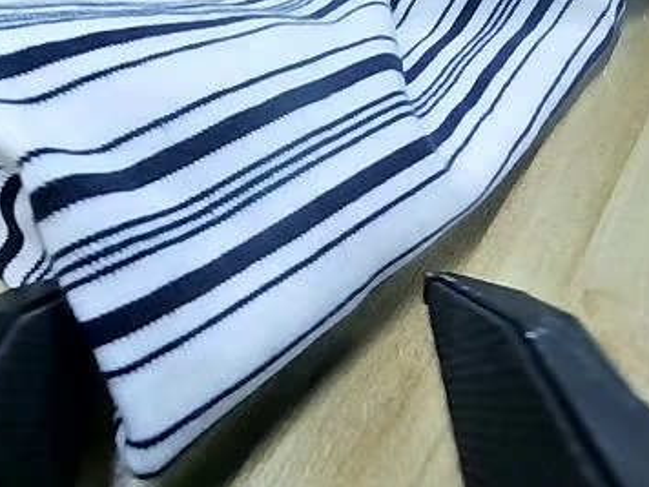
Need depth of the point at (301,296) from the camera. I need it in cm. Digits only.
8.7

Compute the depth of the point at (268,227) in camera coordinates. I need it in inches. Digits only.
3.5

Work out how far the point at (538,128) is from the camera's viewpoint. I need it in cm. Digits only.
14.1

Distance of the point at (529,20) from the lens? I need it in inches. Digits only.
6.3

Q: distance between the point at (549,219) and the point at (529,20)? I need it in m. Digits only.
0.066

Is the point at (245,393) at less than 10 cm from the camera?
yes

